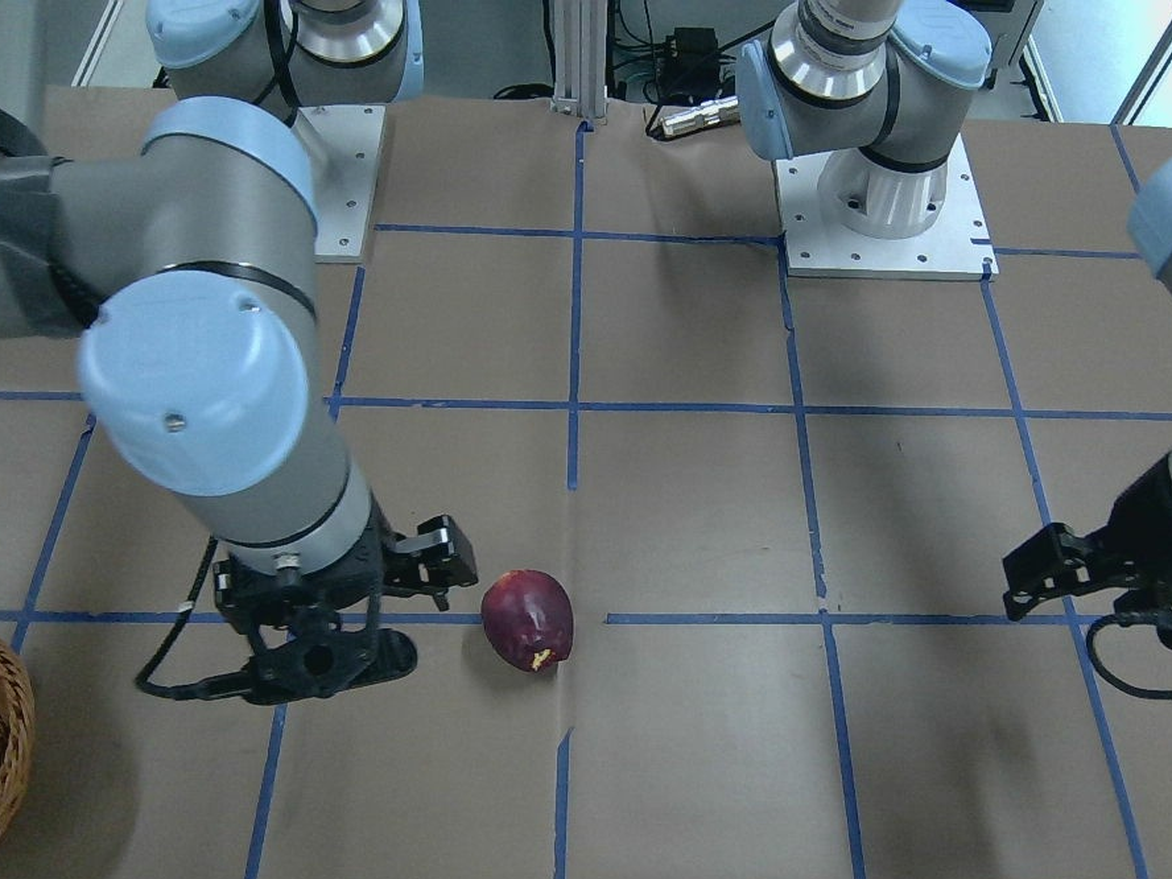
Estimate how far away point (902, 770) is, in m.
0.80
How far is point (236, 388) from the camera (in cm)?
33.6
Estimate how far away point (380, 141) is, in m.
1.14
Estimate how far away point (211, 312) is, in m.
0.35
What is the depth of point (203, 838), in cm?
74.4
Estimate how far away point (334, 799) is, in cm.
76.6
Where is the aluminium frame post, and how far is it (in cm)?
(580, 74), 114.5 cm
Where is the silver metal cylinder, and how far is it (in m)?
(705, 114), 1.173 m
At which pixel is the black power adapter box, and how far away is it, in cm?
(690, 61), 224.2 cm
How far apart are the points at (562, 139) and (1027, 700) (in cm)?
84.3
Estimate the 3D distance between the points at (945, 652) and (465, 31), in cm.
209.1
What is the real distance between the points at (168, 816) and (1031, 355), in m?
0.96
